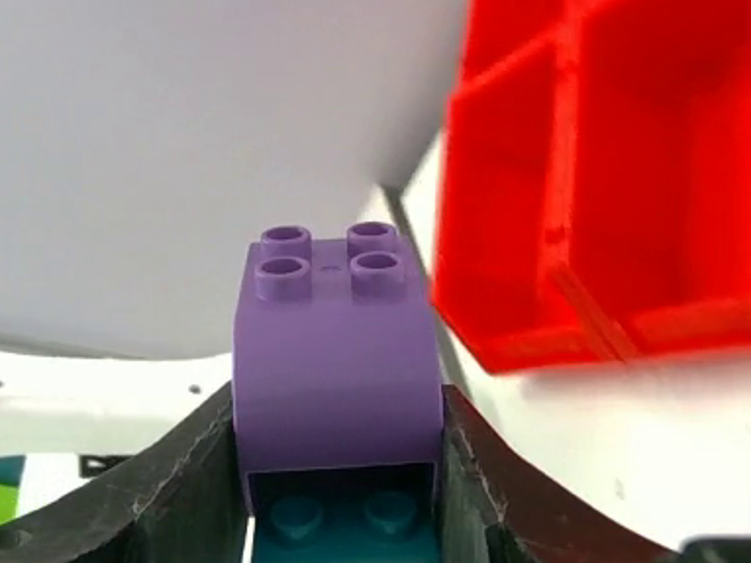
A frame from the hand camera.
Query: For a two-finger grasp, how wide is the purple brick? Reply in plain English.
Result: Something like 0.032 metres.
